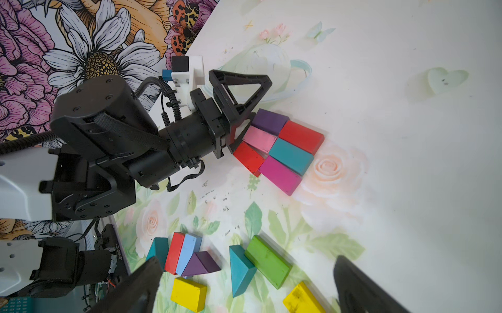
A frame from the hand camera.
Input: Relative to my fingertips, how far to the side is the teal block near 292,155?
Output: right: 6.5 cm
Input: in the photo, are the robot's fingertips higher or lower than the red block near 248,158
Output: lower
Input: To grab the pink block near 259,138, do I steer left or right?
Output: right
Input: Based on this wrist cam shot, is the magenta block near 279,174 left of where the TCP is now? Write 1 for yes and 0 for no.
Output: 0
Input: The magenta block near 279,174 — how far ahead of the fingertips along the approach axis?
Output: approximately 16.1 cm
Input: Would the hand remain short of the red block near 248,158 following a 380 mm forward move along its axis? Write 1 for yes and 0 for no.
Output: 0
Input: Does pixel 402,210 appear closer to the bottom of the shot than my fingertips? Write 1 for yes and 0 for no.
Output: 0
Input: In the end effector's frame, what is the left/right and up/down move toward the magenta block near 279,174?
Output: right: 4.7 cm, down: 4.2 cm
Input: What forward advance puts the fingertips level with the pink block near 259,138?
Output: approximately 21.7 cm
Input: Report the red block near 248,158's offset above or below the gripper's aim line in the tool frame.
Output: down: 3.7 cm
